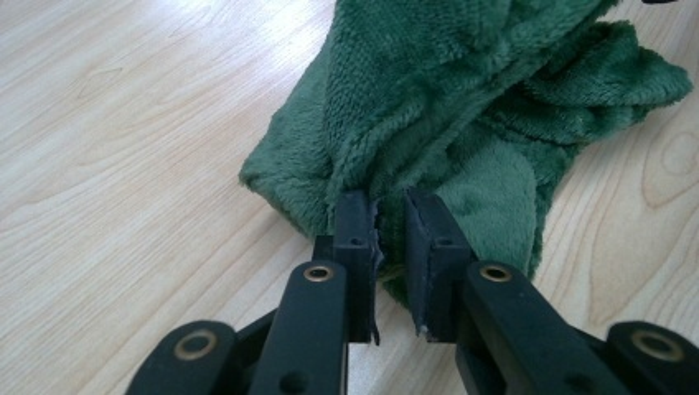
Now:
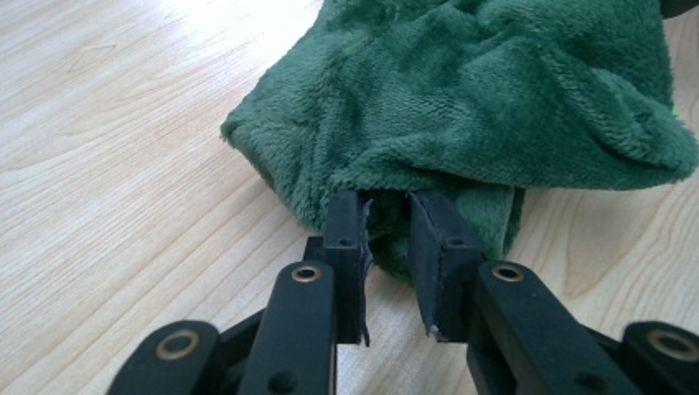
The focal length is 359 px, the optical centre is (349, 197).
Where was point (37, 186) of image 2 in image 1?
[54, 220]
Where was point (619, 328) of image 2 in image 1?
hidden
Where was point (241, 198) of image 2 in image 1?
[257, 227]
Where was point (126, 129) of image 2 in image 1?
[137, 157]
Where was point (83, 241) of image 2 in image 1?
[103, 276]
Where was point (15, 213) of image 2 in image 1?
[35, 248]
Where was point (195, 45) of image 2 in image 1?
[201, 65]
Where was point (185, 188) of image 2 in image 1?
[200, 218]
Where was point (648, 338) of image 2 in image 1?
on the gripper
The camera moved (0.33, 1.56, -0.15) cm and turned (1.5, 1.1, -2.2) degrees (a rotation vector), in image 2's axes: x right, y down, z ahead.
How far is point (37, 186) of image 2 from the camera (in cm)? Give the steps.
In image 1: (54, 220)
Lens distortion: small
With the camera's turn undone = (54, 220) rotated by (-1.5, -1.1, 2.2) degrees = (41, 218)
Disparity in y = 218 - 186 = 32 px
Pixels from centre = 218 - 197 = 21 px
Depth = (focal length * move down - pixels from centre * move ahead) / disparity = (359 * 1.56 - 21 * (-0.15)) / 32 = (560.04 - (-3.15)) / 32 = 563.19 / 32 = 17.6 cm
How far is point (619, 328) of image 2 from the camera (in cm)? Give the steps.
In image 1: hidden, so can't triangulate
Estimated depth ≈ 11.9 cm
